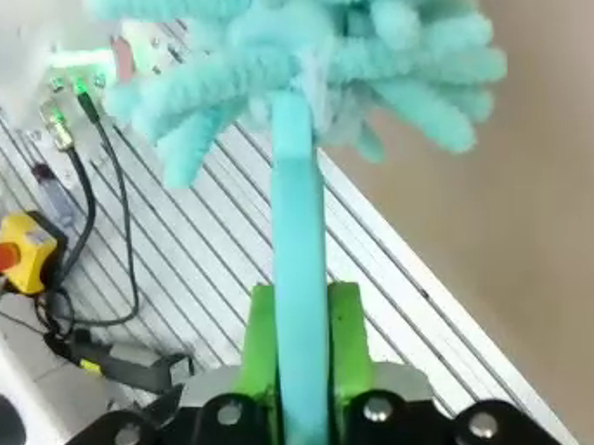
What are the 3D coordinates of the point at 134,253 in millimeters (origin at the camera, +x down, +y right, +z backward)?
(38, -189, -709)

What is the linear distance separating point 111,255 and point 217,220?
0.162m

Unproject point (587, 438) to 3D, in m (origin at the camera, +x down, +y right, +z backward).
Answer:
(0.152, 0.200, -0.383)

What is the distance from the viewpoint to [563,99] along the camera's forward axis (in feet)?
1.135

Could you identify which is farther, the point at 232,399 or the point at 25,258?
the point at 25,258

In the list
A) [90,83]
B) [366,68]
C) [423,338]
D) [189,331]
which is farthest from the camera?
[189,331]

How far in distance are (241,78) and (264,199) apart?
518mm

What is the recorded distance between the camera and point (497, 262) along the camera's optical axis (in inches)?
15.27

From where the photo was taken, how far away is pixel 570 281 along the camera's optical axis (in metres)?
0.368

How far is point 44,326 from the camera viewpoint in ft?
2.600

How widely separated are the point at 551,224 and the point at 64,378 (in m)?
0.651

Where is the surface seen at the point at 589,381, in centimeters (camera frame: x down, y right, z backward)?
(10.8, 19.3, -37.5)

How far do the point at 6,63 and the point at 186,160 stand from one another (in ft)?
1.735

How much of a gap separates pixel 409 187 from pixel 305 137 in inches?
12.28

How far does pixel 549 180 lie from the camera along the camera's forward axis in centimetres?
36.1

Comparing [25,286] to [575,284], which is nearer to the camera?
[575,284]

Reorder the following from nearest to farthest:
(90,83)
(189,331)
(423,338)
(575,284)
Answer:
(575,284) → (423,338) → (90,83) → (189,331)

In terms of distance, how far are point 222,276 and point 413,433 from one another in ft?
1.869

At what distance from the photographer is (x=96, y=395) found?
29.98 inches

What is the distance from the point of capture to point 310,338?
11.2 cm

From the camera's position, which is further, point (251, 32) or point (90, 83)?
point (90, 83)

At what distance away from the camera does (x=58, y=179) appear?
0.732m

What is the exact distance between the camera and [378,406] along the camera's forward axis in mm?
107
